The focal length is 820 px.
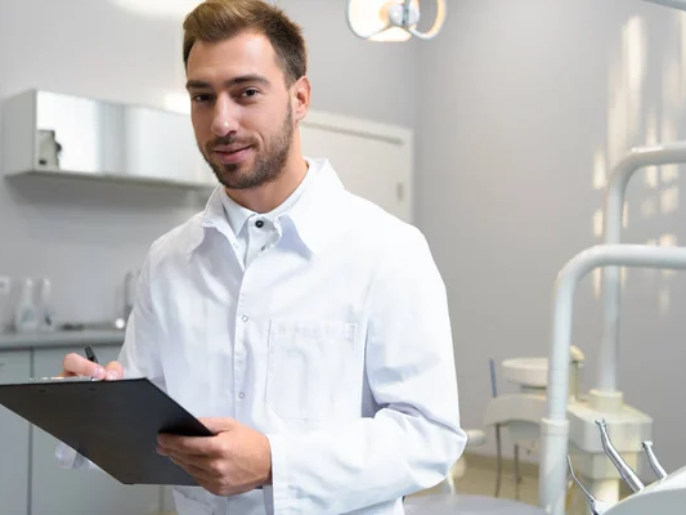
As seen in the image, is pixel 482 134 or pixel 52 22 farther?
pixel 482 134

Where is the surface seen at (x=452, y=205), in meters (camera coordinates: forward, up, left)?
(5.65, 0.36, -0.75)

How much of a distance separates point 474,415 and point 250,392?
4420mm

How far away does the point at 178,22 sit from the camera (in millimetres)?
4503

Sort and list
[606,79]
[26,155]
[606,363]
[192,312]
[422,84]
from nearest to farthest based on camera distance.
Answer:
[192,312]
[606,363]
[26,155]
[606,79]
[422,84]

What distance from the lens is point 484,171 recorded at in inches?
216

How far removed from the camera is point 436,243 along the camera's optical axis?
5713mm

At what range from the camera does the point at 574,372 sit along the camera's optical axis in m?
2.43

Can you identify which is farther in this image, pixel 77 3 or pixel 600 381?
pixel 77 3

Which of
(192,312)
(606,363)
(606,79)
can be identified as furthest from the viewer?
(606,79)

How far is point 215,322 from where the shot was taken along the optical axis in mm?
1301

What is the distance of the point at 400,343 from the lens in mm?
1201

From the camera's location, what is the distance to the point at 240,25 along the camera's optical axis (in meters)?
1.24

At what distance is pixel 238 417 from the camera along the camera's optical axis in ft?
4.11

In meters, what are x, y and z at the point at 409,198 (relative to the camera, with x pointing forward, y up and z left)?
(5.78, 0.41, -0.47)

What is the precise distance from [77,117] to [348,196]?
108 inches

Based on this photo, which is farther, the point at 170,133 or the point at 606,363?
the point at 170,133

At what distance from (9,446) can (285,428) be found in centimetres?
248

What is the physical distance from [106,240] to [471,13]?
2.99 meters

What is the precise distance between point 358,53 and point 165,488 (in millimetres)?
3080

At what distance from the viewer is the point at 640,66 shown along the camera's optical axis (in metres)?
4.79

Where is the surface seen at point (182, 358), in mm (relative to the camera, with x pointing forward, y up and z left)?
(1305, -161, 256)

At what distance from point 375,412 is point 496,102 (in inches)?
175
